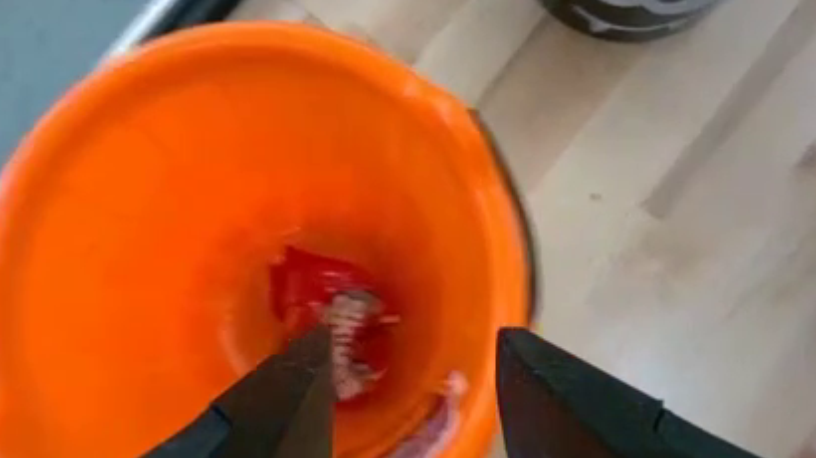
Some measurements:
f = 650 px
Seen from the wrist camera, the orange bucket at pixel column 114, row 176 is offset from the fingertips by 0.097 m left.
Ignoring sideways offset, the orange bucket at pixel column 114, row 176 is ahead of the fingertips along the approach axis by 0.125 m.
